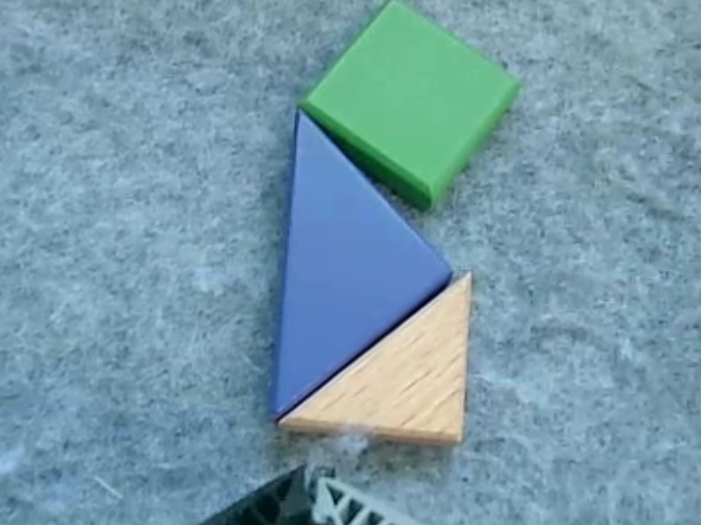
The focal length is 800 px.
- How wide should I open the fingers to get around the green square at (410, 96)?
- roughly 3.4 cm
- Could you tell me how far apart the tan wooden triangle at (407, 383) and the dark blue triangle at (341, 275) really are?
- approx 2.5 cm
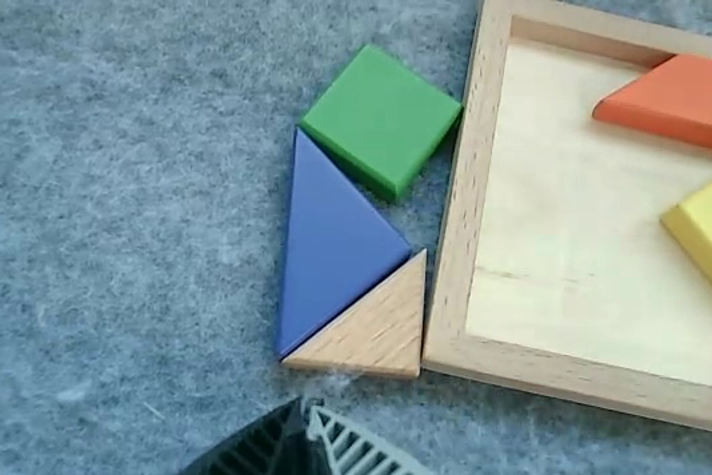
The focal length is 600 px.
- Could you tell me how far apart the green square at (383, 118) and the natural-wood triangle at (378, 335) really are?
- approx 5.9 cm
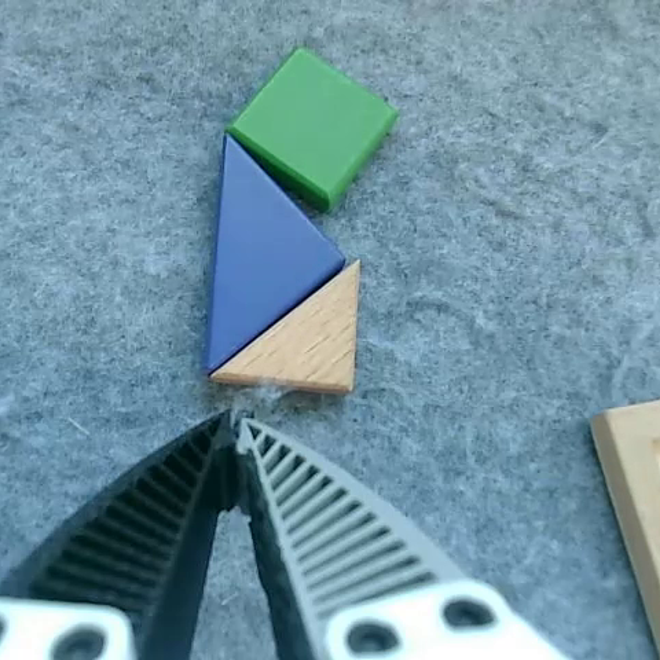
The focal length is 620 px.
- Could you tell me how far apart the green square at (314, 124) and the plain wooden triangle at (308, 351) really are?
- approx 5.9 cm
